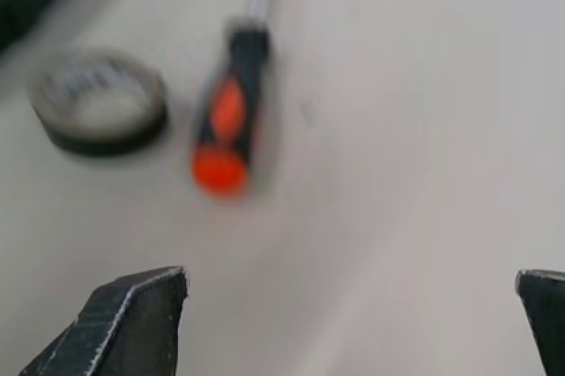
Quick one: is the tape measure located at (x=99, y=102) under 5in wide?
yes
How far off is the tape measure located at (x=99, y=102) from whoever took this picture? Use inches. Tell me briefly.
Roughly 8.5in.
